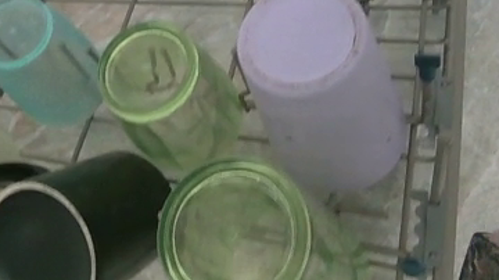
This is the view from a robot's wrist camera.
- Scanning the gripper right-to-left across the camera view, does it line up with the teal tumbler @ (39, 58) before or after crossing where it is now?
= after
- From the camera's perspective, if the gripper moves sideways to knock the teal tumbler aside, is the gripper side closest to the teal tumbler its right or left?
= left
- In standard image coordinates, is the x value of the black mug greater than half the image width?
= no
